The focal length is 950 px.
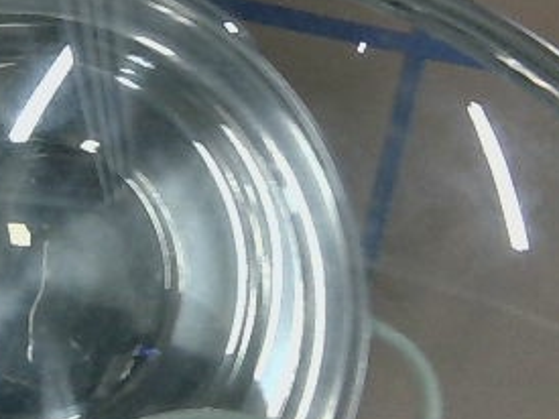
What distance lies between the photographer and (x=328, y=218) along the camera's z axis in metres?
0.292

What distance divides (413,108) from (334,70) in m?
0.042

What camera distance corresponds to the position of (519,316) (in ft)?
1.571

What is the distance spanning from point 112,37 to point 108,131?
0.060 meters

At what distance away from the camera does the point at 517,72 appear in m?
0.203

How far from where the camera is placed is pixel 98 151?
0.956ft

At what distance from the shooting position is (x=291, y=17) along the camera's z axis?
1.459ft

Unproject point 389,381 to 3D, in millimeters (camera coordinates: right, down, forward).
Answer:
(51, 82, 467)

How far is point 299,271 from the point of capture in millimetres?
304

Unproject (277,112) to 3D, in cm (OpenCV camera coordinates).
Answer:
(-0.1, -2.6, 25.8)

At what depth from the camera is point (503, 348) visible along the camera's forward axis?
478 mm

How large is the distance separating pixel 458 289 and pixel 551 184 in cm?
6.8

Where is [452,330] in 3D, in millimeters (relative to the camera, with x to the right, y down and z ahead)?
(81, 58, 472)

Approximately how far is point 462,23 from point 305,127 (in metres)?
0.075

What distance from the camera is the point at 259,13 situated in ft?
1.449

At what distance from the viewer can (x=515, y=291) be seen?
477 mm

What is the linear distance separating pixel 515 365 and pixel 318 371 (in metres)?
0.194
